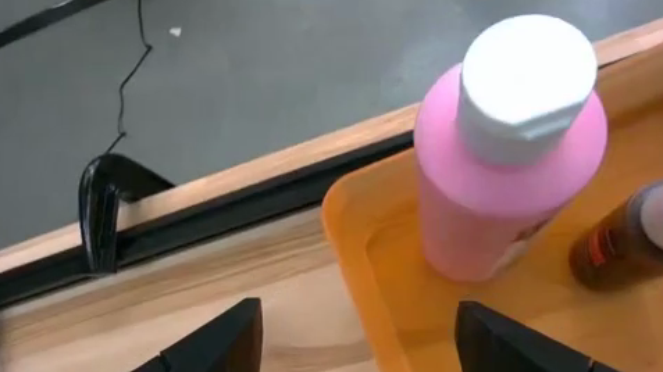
Operator: tcp to the pink bottle at <508, 150> along the approach axis, how far
Robot: 1.1 cm
Operator: In the wrist view, how should the gripper be shifted to sit in line with the brown bottle at <662, 225>?
A. left: 10.3 cm and up: 1.3 cm
B. right: 10.3 cm and up: 1.3 cm
Robot: B
Operator: What's the vertical misalignment between the gripper heading and the pink bottle at <508, 150>, seen in the wrist cam?
A. up: 4.1 cm
B. down: 4.1 cm
Robot: A
Operator: 1.8 cm forward along the gripper axis — would that still leave it short of the brown bottle at <662, 225>?
A. Yes
B. No
Robot: A
